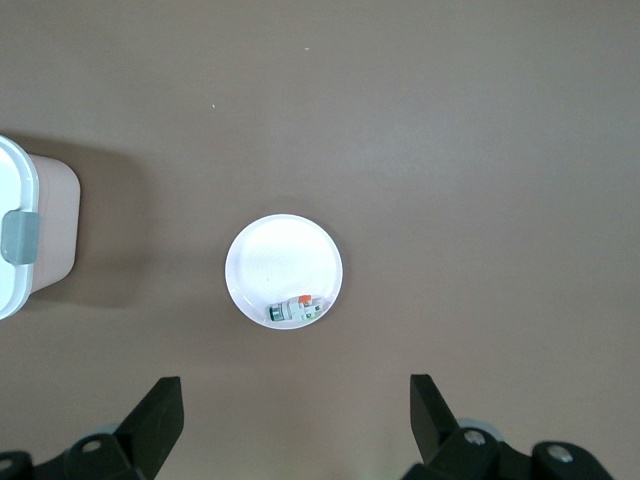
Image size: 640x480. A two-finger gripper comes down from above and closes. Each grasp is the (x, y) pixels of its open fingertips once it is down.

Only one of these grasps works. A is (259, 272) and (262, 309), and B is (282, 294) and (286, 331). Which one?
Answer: B

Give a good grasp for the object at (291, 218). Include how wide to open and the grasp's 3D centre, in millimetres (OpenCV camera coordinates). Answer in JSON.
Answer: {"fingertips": [[282, 332], [298, 288]], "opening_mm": 77, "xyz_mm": [-51, 111, 624]}

